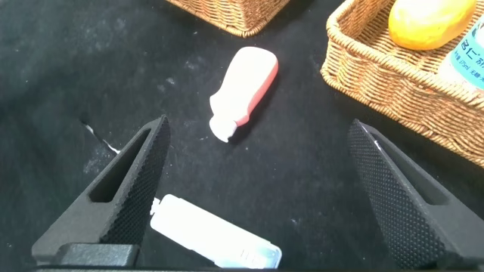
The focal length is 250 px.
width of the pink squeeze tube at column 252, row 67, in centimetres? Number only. 4.8
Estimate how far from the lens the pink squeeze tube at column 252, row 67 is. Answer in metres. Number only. 0.278
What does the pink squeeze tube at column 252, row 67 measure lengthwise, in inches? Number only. 4.5
